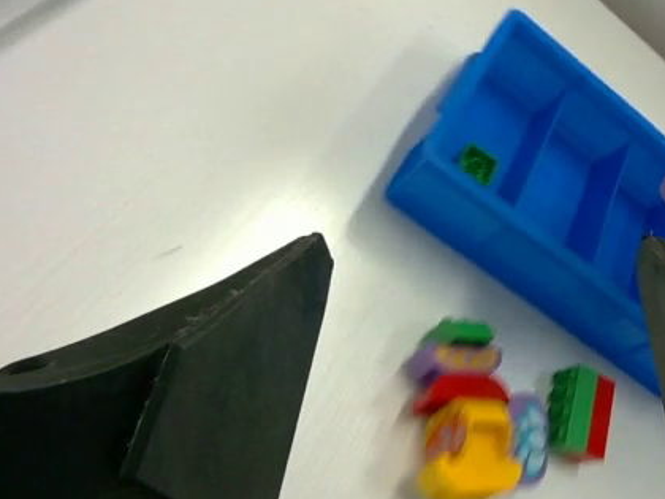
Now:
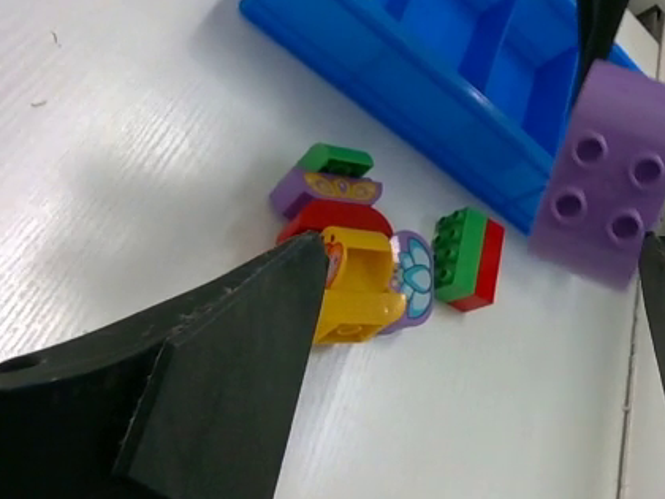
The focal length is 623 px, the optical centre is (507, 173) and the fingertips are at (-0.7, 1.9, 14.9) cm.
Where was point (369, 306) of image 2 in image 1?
[491, 471]
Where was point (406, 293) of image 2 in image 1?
[523, 455]
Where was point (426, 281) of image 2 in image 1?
[542, 439]
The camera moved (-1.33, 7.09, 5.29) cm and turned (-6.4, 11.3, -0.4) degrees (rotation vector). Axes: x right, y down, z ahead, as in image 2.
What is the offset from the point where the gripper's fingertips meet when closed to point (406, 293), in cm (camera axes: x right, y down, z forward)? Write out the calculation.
Same point in image 1: (523, 455)
Lens distortion: small
With the camera's turn undone = (523, 455) rotated by (6.4, -11.3, 0.4) degrees = (399, 378)
Shift in y = 378 - 293 = 85 px
Pixels from centre = 378 - 173 = 205 px
Depth = (focal length * move down - pixels from centre * move ahead) / shift = (623 * 7.09 - 205 * 5.29) / 85 = (4417.07 - 1084.45) / 85 = 3332.62 / 85 = 39.2 cm
Right of the camera = (x - centre x) * depth / focal length = (406 - 507) * 39.2 / 623 = -6.4 cm
Down from the camera = (y - centre y) * depth / focal length = (293 - 173) * 39.2 / 623 = 7.6 cm
From the fingertips = (right, down, depth) - fingertips = (-6.4, 7.6, 39.2) - (-0.7, 1.9, 14.9) = (-5.7, 5.7, 24.3) cm
Between the fingers? no
